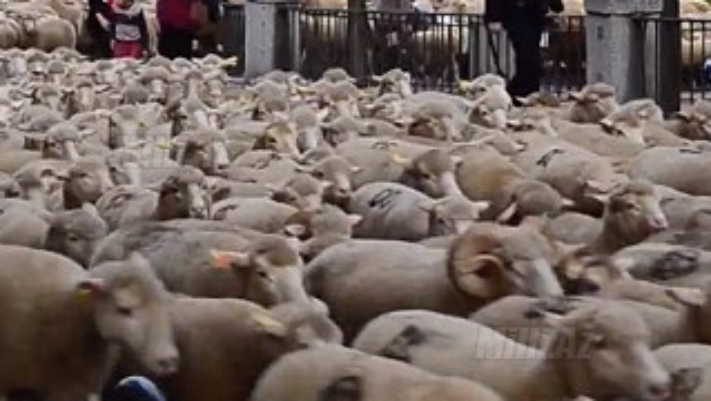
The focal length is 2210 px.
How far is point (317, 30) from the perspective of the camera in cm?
2683

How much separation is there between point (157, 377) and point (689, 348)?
1984mm

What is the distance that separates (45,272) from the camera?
904cm

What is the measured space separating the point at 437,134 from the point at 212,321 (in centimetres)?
656

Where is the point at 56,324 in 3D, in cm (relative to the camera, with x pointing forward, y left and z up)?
(883, 119, -49)

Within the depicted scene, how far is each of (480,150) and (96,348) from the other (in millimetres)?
4629

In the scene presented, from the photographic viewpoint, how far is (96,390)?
8.88 metres

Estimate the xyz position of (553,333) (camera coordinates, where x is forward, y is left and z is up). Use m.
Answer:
(7.72, -0.69, -0.46)

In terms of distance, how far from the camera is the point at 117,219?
11.2m

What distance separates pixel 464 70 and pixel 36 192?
12.6 m

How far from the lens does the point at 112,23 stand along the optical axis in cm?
2592

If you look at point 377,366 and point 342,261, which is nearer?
point 377,366

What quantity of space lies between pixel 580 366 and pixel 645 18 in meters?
13.1

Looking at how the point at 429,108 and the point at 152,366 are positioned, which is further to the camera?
the point at 429,108

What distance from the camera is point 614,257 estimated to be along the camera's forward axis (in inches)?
369

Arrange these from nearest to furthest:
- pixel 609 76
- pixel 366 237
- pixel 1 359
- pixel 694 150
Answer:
pixel 1 359 → pixel 366 237 → pixel 694 150 → pixel 609 76

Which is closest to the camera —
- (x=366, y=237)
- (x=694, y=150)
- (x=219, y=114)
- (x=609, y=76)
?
(x=366, y=237)

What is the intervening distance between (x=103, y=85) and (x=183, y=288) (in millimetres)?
9300

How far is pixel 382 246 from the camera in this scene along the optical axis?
9.56m

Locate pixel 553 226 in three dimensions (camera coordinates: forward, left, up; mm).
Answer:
(10744, -962, -124)

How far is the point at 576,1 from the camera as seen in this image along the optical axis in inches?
1387

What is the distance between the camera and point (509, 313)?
839cm

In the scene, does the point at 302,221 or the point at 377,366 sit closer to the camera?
the point at 377,366
